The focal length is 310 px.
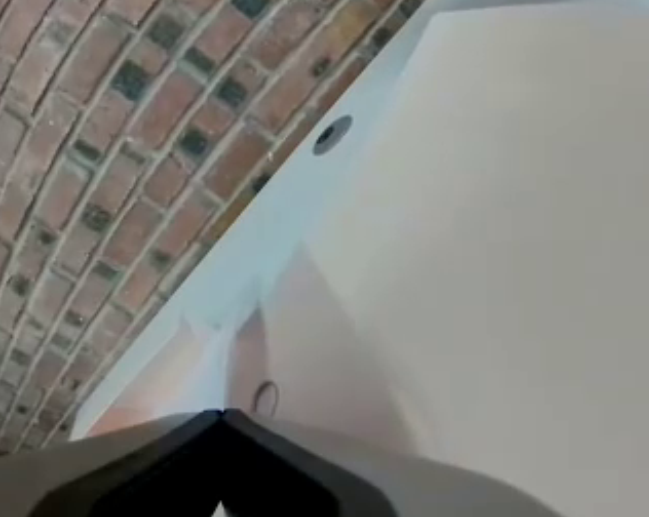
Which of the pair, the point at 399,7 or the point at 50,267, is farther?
the point at 399,7

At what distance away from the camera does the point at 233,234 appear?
1.366 ft

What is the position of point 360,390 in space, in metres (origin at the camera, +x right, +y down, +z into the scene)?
(0.020, 0.064, 0.150)

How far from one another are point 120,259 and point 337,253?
0.37m

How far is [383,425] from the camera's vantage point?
13.0cm

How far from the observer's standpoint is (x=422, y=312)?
0.15 meters

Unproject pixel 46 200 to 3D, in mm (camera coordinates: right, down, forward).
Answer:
(-388, -89, 320)

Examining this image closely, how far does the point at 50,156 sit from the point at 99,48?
0.17 m

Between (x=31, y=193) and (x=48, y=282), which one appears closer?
(x=31, y=193)

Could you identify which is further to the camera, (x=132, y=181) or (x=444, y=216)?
(x=132, y=181)

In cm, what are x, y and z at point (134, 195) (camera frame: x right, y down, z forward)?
(-26.2, -9.2, 37.5)

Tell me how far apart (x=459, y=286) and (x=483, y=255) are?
0.055 feet

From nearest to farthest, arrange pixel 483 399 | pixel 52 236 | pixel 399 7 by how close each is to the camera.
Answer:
1. pixel 483 399
2. pixel 52 236
3. pixel 399 7

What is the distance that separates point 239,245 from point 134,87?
0.25m

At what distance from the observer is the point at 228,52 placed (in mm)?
348

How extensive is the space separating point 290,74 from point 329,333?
36.1 cm

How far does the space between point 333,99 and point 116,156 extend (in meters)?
0.32

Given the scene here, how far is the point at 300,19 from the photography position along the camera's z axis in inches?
14.33

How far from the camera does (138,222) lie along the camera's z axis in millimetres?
394

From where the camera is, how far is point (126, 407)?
23.5 cm

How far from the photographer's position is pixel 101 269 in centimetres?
39.9

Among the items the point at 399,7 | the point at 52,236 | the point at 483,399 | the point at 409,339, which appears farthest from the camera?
the point at 399,7

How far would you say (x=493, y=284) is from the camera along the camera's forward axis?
127 millimetres
